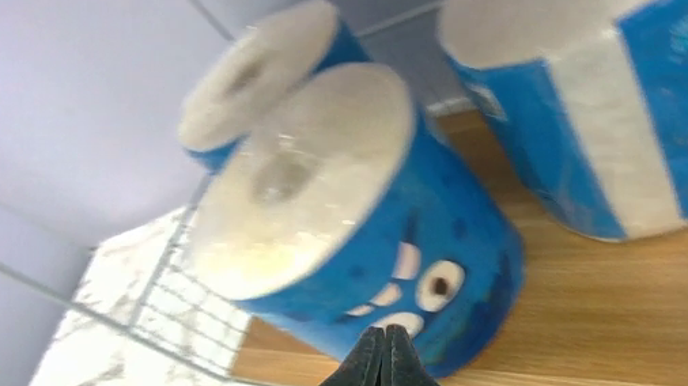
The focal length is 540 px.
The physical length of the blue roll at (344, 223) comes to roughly 5.5 in.
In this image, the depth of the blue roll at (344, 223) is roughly 6.9 in.
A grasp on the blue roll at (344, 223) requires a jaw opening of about 3.7 in.
